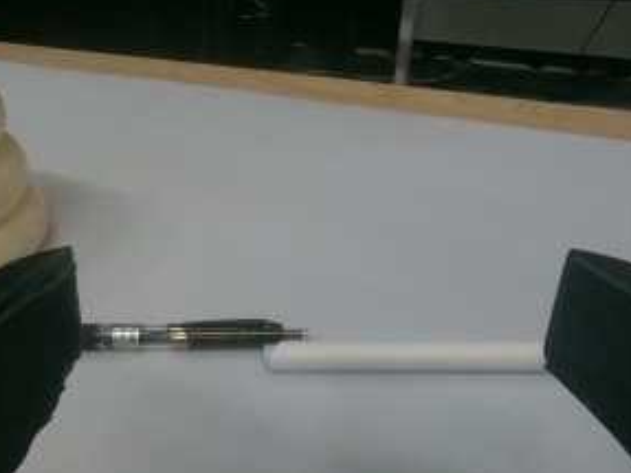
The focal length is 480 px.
[request] Tell me the distance from the viewpoint to the white stick @ column 407, row 357. Measure in inches.
[reply] 8.1 in
[request] distance from camera to the black pen @ column 183, row 333, in inches?
[reply] 8.4 in
[request] Camera distance of the surface at column 3, row 251, in inches?
[reply] 9.1 in
[request] Compared with the surface at column 559, row 350, is the surface at column 38, row 381 farther from the camera? Write 1 for yes and 0 for no.
[reply] 0
